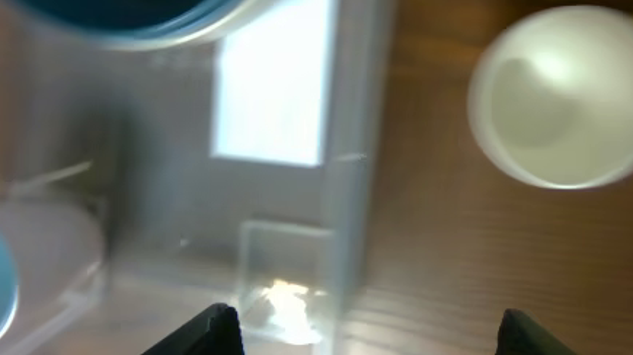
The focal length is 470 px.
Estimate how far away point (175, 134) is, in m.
0.307
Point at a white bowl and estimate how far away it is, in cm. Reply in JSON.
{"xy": [572, 104], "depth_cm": 27.2}
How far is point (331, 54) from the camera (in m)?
0.287
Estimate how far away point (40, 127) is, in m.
0.321
